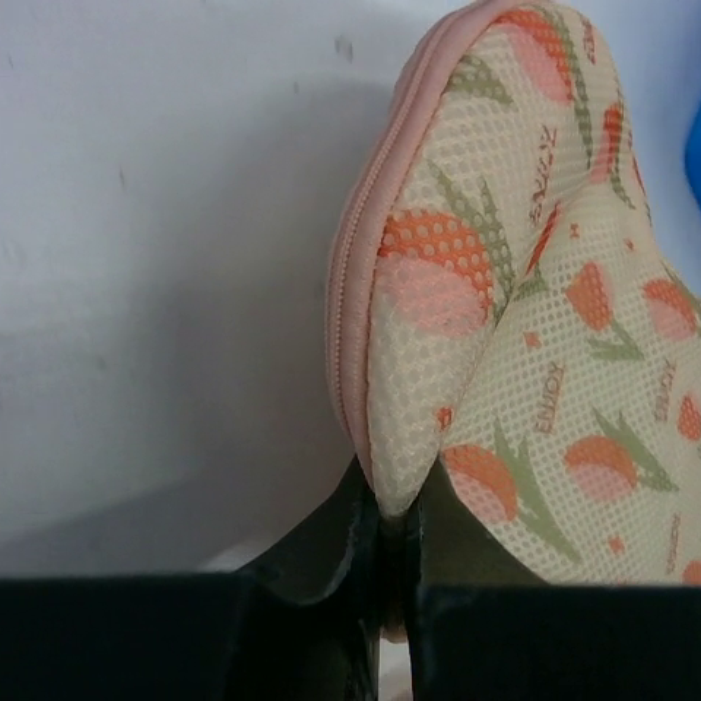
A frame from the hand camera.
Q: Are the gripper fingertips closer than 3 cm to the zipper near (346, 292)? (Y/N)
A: N
